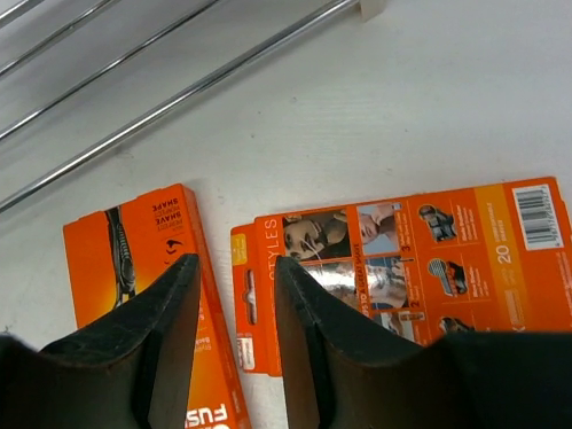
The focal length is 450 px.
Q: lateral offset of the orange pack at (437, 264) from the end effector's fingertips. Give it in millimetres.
Best guess: 116 millimetres right.
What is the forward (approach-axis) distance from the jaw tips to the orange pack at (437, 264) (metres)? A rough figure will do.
About 0.05 metres along the axis.
